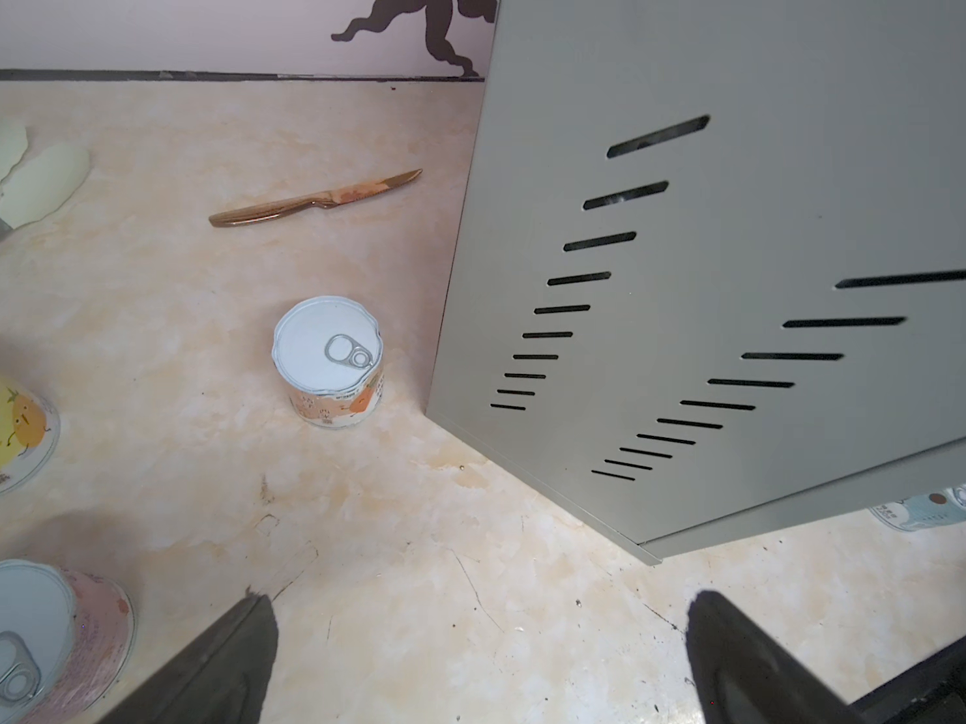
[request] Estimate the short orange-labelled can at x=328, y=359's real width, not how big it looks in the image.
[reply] 72 mm
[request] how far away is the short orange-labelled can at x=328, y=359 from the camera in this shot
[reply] 302 mm
